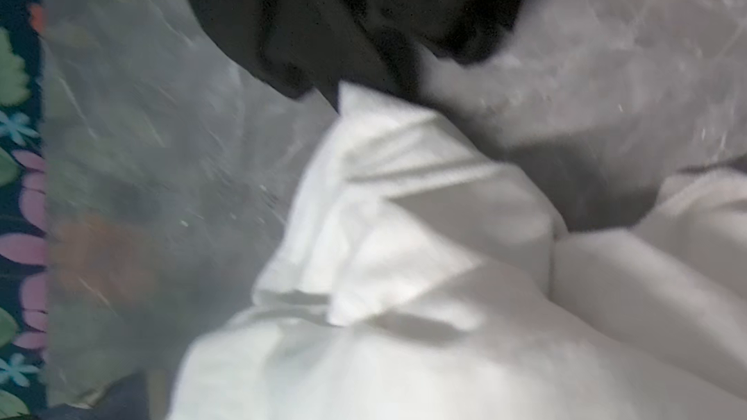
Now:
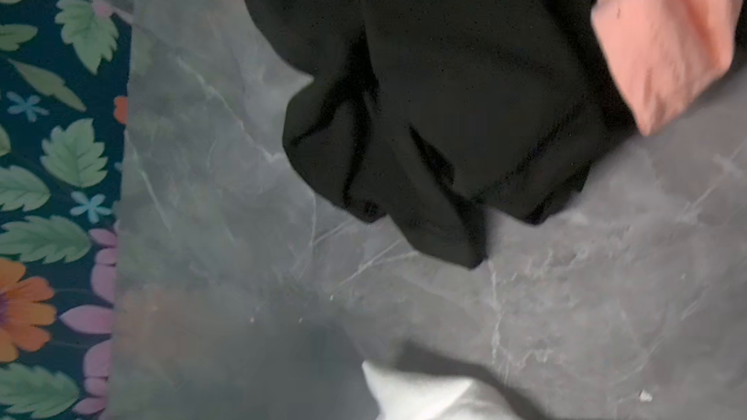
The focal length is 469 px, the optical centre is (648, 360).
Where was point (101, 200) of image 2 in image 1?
[24, 120]
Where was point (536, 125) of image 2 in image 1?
out of view
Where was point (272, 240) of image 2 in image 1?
[200, 135]
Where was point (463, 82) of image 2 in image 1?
out of view
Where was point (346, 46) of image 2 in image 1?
out of view
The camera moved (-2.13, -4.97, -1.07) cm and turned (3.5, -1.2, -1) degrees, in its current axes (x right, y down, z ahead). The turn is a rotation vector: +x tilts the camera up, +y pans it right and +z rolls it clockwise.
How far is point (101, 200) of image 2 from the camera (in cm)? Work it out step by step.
Match in image 1: (24, 120)
Lens distortion: small, but non-square pixels can throw off triangulation
Depth ≈ 56.6 cm
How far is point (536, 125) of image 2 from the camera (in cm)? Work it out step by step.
Match in image 1: out of view, so can't triangulate
Depth ≈ 17.2 cm
